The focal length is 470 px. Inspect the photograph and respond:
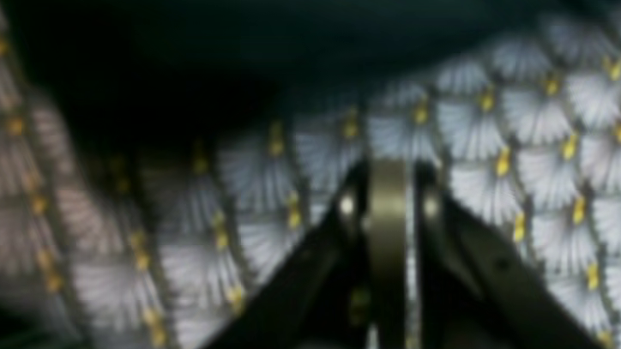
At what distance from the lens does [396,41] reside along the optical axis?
0.605 feet

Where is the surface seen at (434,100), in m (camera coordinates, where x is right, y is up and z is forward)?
(0.049, 0.029, 0.182)

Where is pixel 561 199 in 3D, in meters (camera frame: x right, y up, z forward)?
(0.101, -0.009, 0.176)

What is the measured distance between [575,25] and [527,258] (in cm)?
9.9

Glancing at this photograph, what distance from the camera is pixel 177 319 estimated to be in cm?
17.2

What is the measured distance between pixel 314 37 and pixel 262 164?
51mm

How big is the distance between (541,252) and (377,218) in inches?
4.58

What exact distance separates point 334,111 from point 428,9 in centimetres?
5.5

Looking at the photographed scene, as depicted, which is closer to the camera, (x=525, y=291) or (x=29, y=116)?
(x=525, y=291)

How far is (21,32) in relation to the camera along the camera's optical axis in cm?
18.6

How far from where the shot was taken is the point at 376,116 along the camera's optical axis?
0.181 m

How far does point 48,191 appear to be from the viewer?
18.0 cm

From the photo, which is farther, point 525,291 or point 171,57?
point 171,57

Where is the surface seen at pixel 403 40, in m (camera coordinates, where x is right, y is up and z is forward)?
(0.037, 0.051, 0.184)

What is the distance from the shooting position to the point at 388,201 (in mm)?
90

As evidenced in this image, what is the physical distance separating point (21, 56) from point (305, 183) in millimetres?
104

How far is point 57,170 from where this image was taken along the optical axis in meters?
0.181

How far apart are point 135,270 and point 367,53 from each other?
0.114 m

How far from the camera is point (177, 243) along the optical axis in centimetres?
17.6

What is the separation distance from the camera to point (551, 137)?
179 mm

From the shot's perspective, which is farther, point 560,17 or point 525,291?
point 560,17
